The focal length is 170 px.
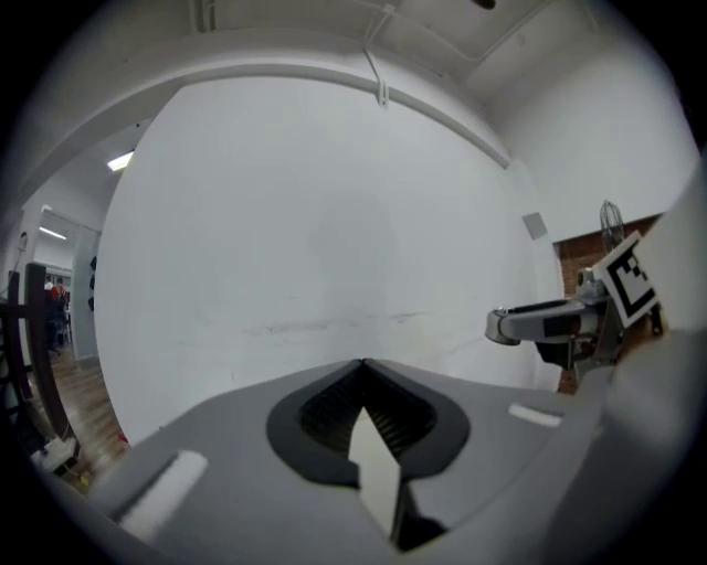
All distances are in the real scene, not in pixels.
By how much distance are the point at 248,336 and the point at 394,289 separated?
1.306 feet

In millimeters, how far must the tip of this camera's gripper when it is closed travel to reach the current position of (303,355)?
317

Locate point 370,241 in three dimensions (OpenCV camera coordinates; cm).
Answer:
(4.5, -11.6, 46.4)

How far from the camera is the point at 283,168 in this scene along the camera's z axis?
406 millimetres

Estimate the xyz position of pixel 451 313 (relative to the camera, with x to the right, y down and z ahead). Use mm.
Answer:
(338, 114, 532)

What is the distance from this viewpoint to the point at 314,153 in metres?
0.443

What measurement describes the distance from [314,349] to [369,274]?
24.0cm

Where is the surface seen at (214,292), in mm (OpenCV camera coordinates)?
(-326, 26, 321)

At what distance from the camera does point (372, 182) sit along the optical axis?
49.5cm

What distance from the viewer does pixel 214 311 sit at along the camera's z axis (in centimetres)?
31.6

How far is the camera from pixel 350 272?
434 mm

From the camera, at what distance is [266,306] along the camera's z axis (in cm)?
35.8

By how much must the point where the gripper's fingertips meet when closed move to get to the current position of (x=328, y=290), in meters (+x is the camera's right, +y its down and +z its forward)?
(-0.073, -0.031, 0.299)

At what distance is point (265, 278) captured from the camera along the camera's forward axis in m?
0.364

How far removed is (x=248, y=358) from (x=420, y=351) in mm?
473

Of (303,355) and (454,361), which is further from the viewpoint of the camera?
(454,361)

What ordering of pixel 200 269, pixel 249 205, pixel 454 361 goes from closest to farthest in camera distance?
pixel 200 269 < pixel 249 205 < pixel 454 361

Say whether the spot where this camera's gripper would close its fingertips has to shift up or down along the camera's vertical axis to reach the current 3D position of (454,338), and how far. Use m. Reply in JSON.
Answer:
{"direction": "down", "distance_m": 0.149}

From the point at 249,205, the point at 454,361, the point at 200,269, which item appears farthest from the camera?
the point at 454,361

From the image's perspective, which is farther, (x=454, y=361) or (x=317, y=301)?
(x=454, y=361)

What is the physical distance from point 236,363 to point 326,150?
2.170 ft

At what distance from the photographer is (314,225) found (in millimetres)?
417

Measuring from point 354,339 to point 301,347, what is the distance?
0.133 metres

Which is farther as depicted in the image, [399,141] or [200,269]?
[399,141]

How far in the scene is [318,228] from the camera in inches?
16.51

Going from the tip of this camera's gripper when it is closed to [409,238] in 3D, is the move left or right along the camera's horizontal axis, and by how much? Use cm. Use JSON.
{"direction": "right", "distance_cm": 16.6}

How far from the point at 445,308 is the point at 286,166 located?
677 millimetres
